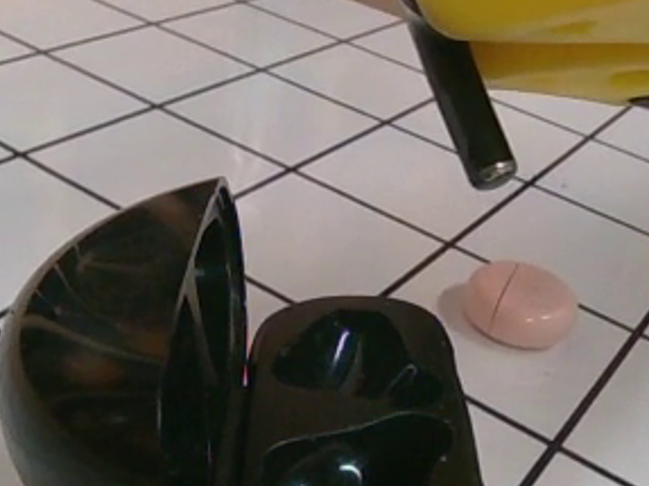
Operator: If the wireless bluetooth earbud seen at 466,127 were knocked straight sideways toward the closer of the photo's left and right edges, which edge would it head for, right or left?
A. right
B. left
Robot: A
Operator: Suppose the image is mirrored so that its top and bottom trade places. Is the wireless bluetooth earbud seen at 466,127 then on the left or right side?
A. left
B. right
Robot: B
